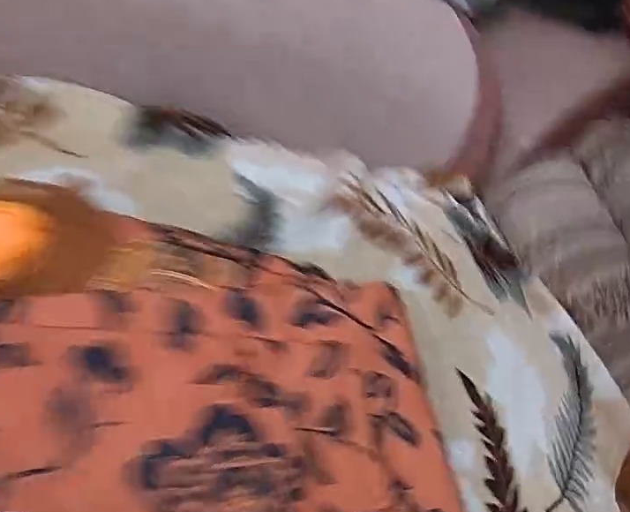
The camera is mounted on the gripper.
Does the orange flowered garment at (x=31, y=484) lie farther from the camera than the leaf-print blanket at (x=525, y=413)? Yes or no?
no
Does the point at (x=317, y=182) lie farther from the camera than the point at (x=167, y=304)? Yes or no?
yes
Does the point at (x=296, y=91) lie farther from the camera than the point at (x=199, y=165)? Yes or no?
yes
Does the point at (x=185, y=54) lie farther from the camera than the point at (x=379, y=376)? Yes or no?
yes
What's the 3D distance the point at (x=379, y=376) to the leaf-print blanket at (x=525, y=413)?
about 17.5 cm
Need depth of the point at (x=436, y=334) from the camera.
about 39.1 cm
